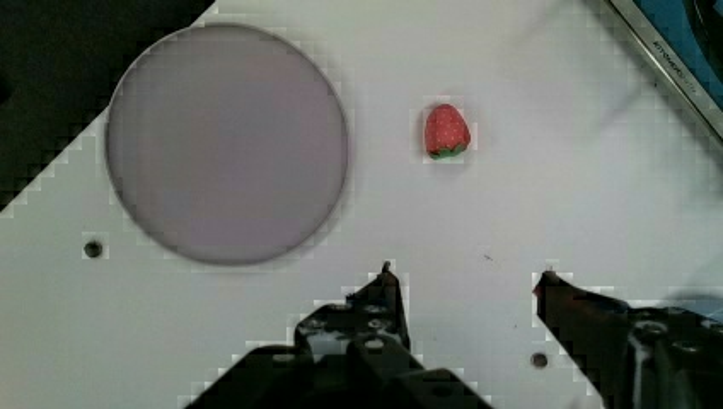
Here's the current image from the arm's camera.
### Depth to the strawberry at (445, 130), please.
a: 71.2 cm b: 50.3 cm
b

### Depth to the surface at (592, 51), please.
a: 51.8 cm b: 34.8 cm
a

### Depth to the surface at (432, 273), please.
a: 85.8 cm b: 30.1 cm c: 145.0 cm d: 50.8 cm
d

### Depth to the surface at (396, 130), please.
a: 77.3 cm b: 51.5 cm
b

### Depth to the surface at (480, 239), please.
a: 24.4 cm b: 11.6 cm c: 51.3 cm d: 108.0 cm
c

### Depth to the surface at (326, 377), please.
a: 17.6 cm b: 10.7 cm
b

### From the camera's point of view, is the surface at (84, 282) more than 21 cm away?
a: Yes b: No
a

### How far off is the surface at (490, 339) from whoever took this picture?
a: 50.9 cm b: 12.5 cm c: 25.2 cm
a

